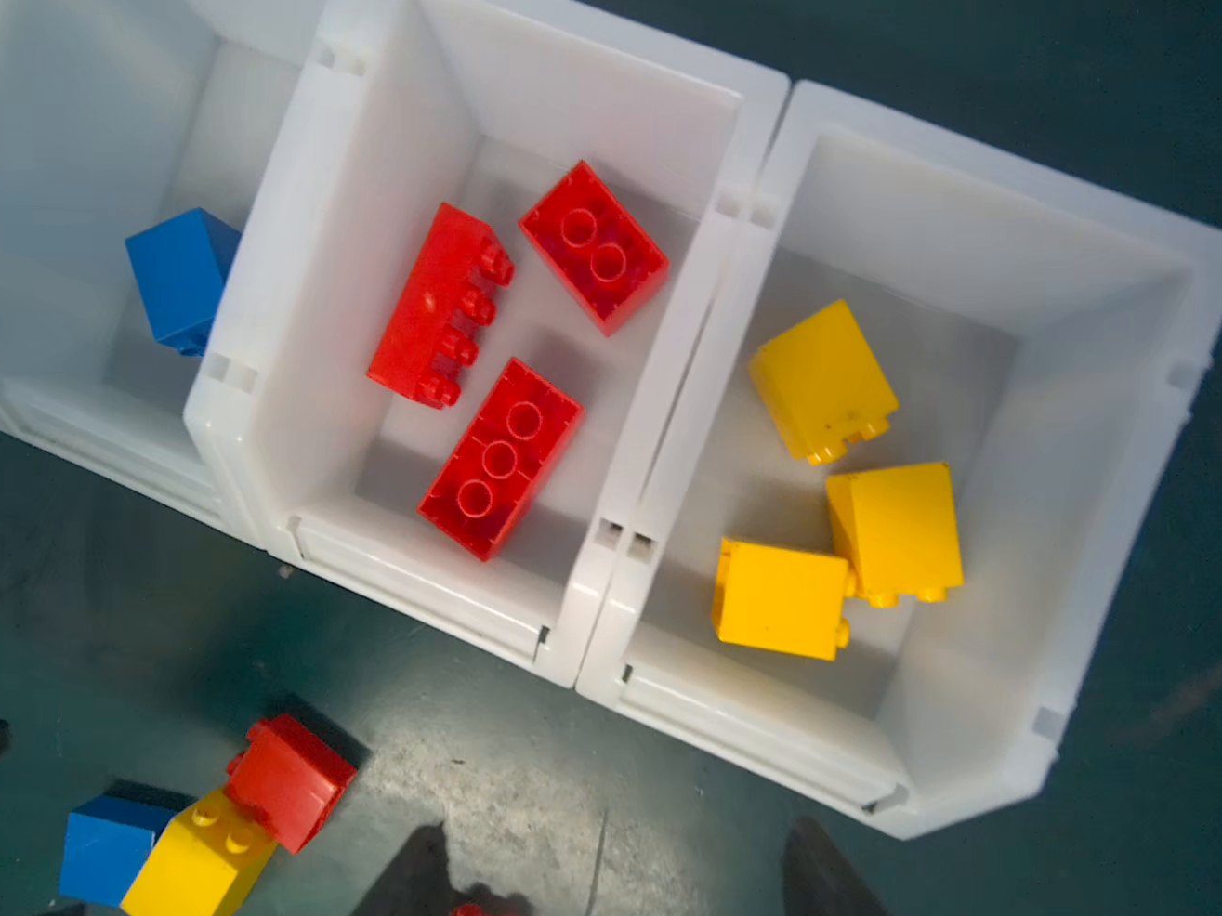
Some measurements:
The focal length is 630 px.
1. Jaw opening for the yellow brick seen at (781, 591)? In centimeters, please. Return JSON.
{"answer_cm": 4.2}
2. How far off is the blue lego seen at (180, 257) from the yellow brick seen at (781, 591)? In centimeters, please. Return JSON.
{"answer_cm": 24.1}
